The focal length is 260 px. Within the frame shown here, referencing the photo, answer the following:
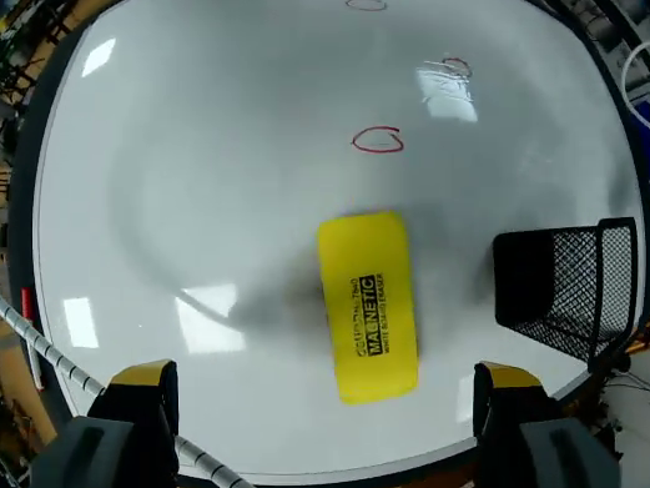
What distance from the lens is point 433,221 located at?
0.168 meters

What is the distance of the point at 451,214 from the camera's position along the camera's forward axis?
0.553 feet

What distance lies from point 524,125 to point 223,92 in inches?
10.31

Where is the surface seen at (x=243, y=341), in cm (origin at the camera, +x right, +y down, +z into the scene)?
(-5.4, 6.4, 16.0)

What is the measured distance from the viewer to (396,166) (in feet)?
0.550

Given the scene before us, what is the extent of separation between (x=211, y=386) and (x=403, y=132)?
0.228m

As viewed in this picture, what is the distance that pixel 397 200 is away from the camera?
0.548ft

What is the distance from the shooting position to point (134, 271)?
0.517ft

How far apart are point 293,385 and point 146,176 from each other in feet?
0.607

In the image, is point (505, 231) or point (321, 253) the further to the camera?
point (505, 231)

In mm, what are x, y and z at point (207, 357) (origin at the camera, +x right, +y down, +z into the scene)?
(-82, 78, 158)

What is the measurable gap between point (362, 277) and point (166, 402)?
0.361 feet

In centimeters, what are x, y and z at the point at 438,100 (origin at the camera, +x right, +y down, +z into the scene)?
(8.9, -11.4, 17.1)

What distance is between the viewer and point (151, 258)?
0.159 m

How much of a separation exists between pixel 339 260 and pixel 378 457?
0.557ft

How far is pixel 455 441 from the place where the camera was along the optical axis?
0.162 metres

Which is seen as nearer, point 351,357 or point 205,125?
point 351,357

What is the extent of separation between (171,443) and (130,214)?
170 millimetres

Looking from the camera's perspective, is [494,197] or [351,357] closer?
[351,357]

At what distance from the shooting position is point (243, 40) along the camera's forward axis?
0.166m

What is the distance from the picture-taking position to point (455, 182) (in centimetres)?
16.9
